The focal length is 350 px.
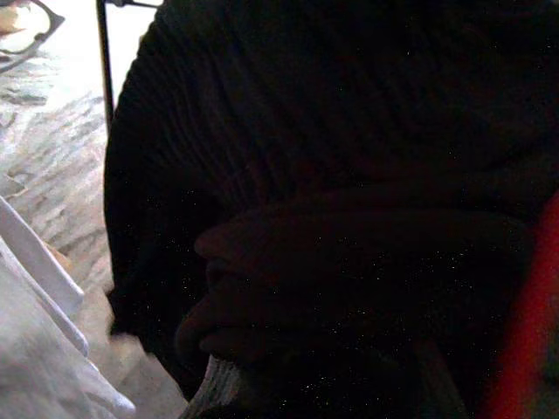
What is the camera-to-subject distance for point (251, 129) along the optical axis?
0.248 ft

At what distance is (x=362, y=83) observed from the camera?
0.067 metres

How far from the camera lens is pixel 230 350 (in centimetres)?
6.0

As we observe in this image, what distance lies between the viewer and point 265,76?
72 mm

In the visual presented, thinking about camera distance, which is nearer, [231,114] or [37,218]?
[231,114]

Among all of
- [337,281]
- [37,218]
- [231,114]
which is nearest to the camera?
[337,281]

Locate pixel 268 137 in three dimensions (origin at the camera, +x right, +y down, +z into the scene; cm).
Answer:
(-0.2, -1.4, 7.3)

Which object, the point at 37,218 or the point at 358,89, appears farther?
the point at 37,218

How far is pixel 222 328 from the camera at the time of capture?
0.062 metres

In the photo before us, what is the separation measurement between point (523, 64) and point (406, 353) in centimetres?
5.9

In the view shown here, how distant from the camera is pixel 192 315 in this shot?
6.8 centimetres

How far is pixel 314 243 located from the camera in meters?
0.058

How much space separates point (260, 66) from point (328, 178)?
1.07 inches

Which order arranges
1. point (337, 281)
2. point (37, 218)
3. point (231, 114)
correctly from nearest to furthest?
point (337, 281)
point (231, 114)
point (37, 218)

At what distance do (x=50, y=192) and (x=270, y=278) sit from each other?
1.105 m

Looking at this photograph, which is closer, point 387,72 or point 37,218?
point 387,72

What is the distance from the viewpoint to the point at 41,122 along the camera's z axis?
1.160 meters

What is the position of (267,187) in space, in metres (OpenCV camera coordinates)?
(-0.003, -0.004, 0.072)

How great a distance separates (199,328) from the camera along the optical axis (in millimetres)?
66

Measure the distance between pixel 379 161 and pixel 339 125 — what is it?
1.0 cm

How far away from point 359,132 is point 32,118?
55.78 inches

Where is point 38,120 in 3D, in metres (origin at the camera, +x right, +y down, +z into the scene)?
(-0.800, -0.282, 1.170)

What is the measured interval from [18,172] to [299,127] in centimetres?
120.3
